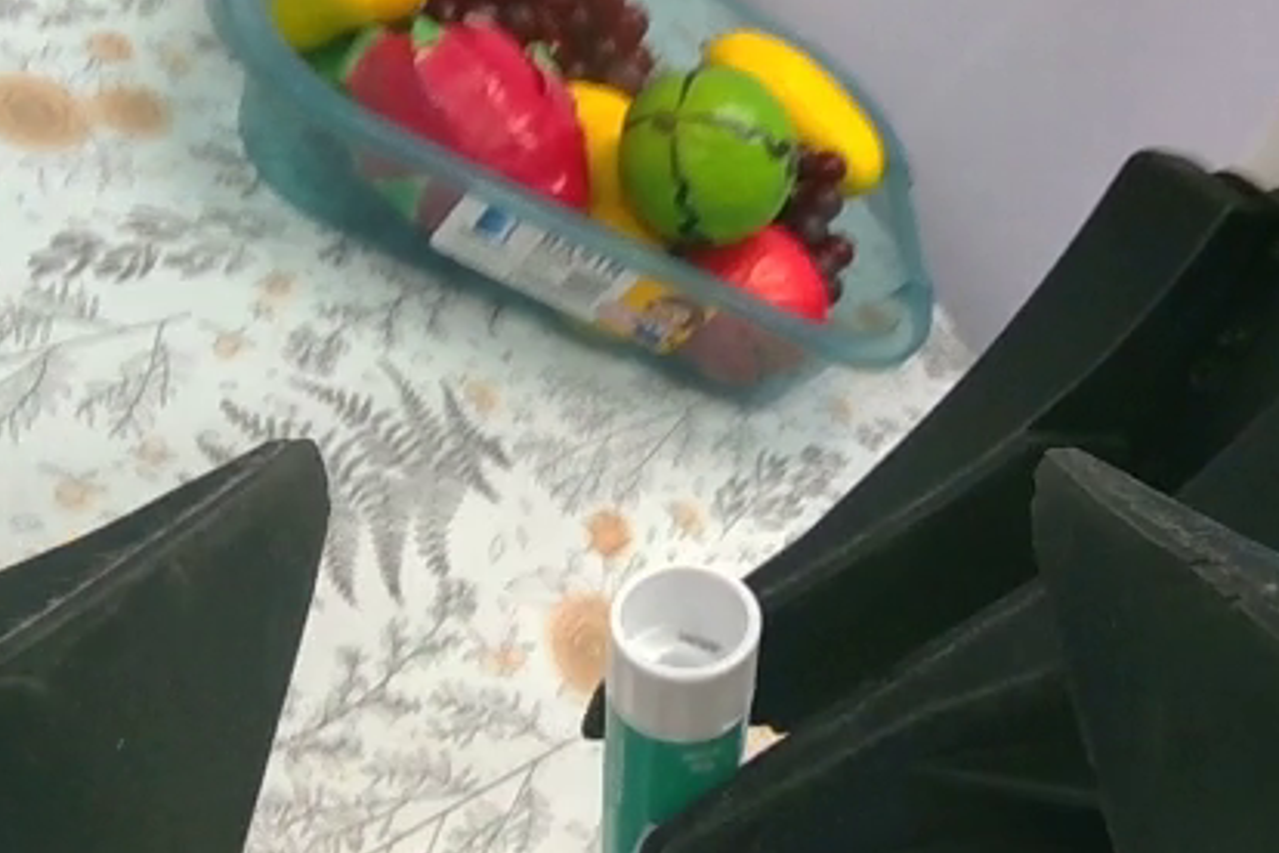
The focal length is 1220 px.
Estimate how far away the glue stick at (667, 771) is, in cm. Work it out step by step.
True size: about 1.6 cm
Edges: (602, 764), (725, 779)
Size in the image = sqrt((725 - 602)^2 + (779 - 764)^2) = 124 px
Distance from the camera = focal length * true size / size in the image = 1220 * 1.6 / 124 = 15.7 cm
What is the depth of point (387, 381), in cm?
50.3
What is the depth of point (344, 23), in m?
0.545
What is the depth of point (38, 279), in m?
0.443
